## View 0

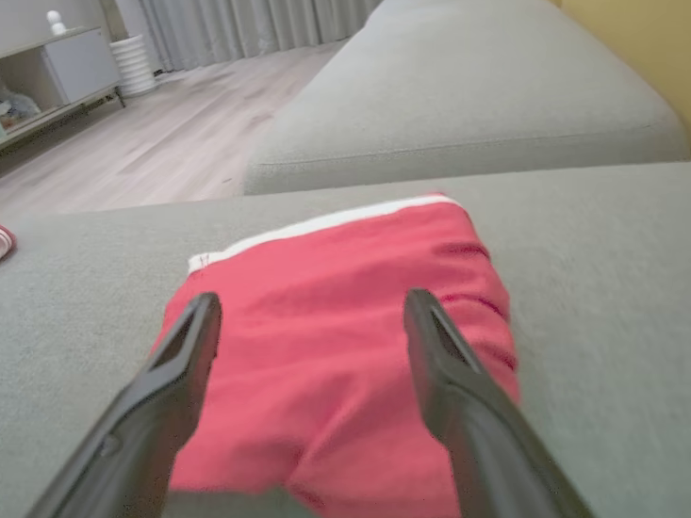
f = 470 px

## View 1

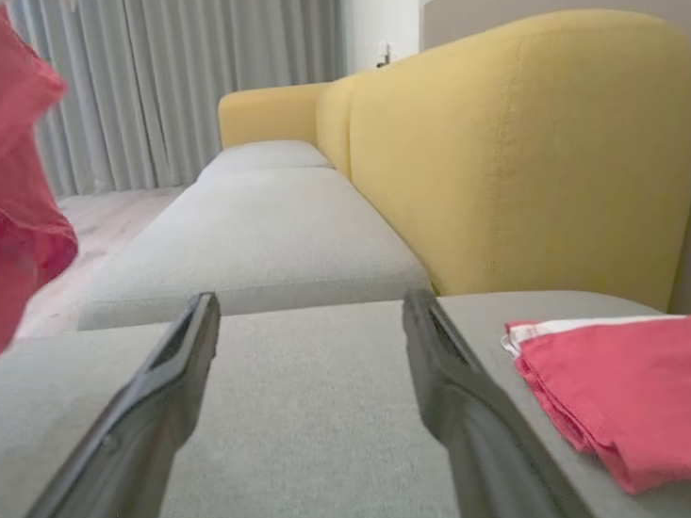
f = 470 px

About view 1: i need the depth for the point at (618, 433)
Estimated at 10.6 inches.
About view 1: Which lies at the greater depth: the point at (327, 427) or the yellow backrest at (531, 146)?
The yellow backrest at (531, 146), by depth.
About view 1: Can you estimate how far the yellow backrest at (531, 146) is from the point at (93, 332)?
Just about 22.3 inches.
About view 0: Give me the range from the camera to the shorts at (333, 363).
6.3 inches.
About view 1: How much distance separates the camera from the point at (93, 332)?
Somewhere near 18.4 inches.
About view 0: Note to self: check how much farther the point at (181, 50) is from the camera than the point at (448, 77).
It's 120.7 inches farther away.
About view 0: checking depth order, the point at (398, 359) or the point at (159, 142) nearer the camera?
The point at (398, 359) is in front.
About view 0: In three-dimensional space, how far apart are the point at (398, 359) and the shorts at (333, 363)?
Straight line: 0.9 inches.
